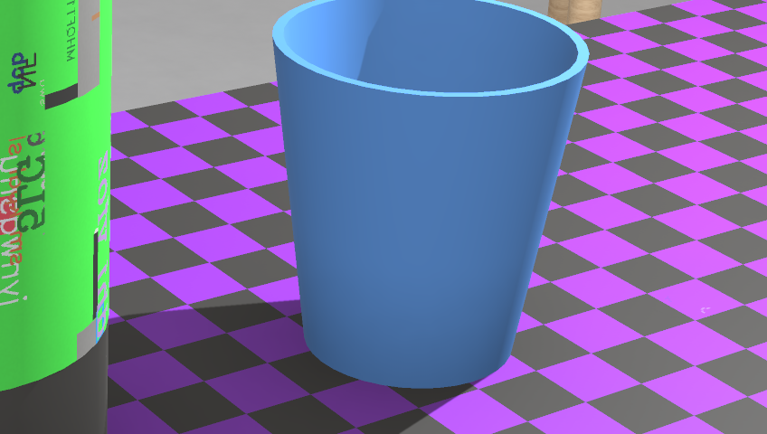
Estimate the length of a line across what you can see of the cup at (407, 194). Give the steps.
Physical span ≈ 7.2 cm
Edge pixels: (288, 194), (552, 194)
Span in the image = 552 - 288 = 264 px
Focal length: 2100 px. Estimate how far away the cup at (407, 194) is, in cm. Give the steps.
Distance from the camera = focal length · physical span / span in the image = 2100 · 7.2 / 264 = 57.3 cm
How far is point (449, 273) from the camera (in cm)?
56.2
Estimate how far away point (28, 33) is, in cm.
45.3
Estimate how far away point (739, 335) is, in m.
0.62
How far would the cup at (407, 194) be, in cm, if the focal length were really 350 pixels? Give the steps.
Distance from the camera = focal length · physical span / span in the image = 350 · 7.2 / 264 = 9.5 cm
